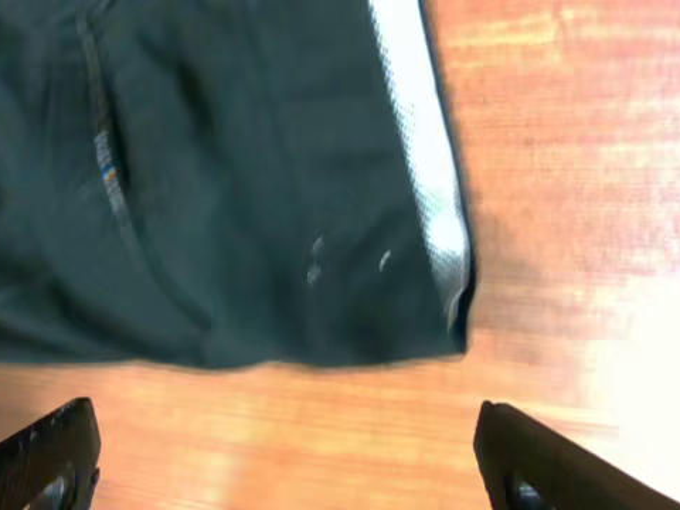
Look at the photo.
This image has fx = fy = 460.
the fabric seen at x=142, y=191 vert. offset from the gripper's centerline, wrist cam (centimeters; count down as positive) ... -1.8
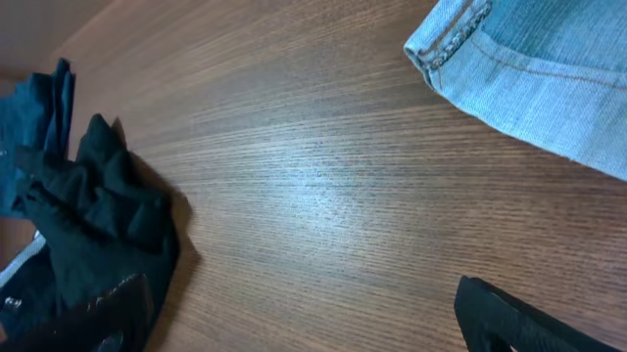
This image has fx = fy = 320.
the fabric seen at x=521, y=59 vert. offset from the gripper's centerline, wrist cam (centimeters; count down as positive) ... -6.0
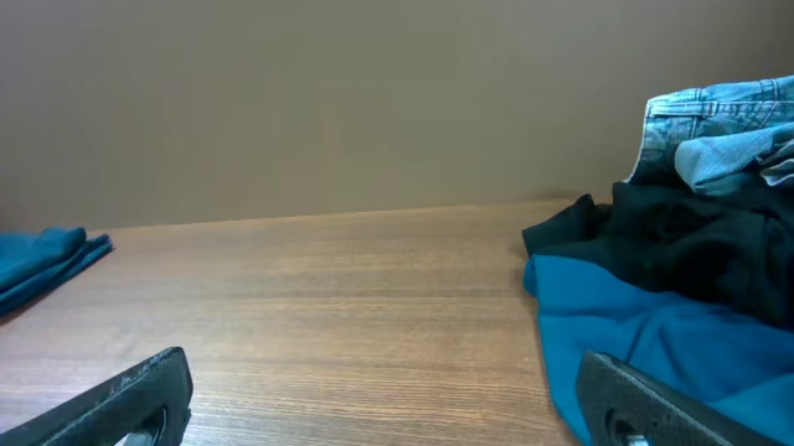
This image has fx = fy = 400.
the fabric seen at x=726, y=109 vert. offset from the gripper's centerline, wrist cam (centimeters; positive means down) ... -1.8
